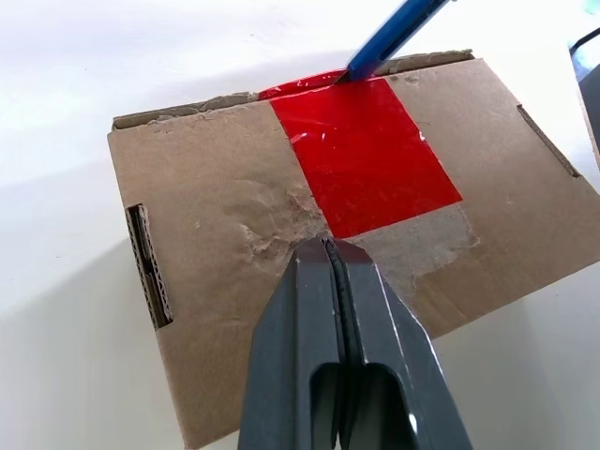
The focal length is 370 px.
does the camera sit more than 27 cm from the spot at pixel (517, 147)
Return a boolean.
False
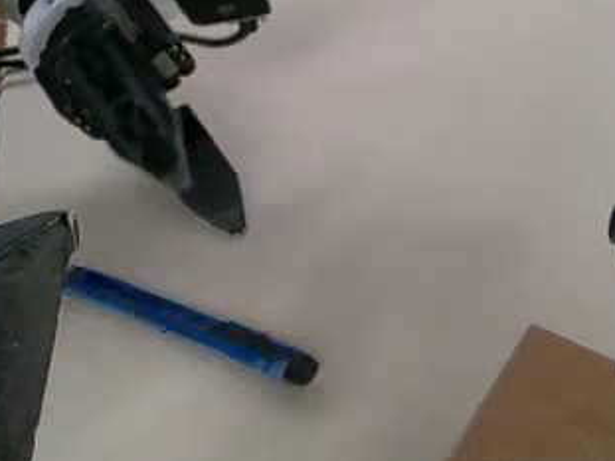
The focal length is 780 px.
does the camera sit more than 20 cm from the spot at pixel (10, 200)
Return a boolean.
True
